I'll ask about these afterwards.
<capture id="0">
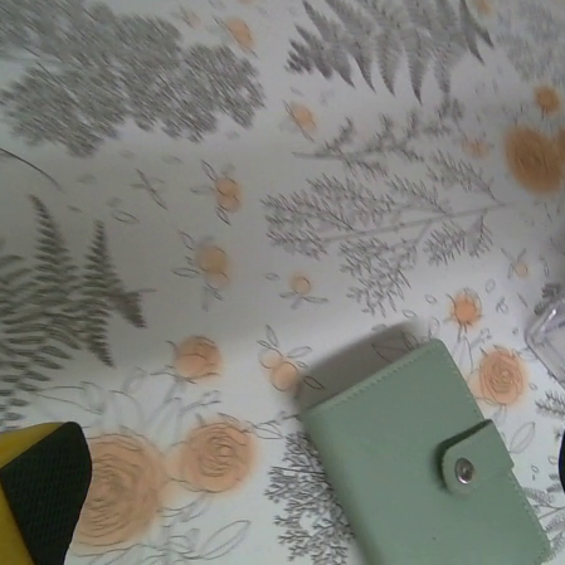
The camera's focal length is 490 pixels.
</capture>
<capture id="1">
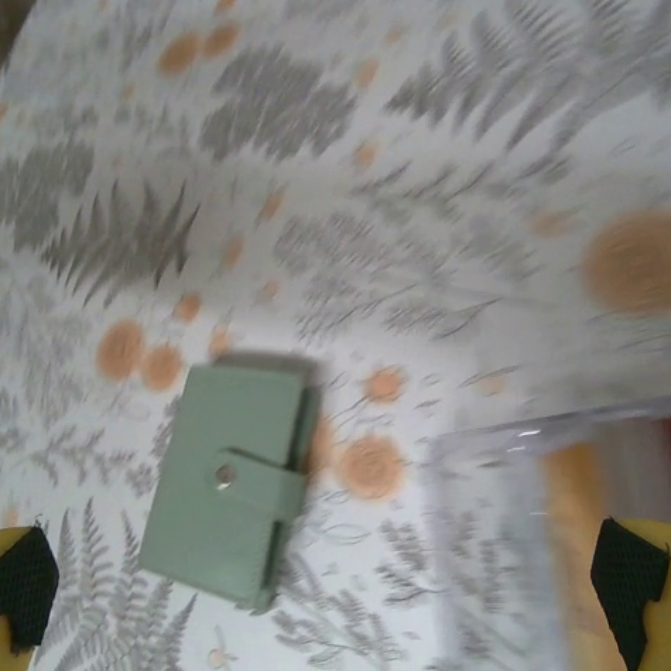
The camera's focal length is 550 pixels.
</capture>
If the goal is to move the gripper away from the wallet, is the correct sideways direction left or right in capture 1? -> right
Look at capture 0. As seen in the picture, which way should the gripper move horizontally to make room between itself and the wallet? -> left
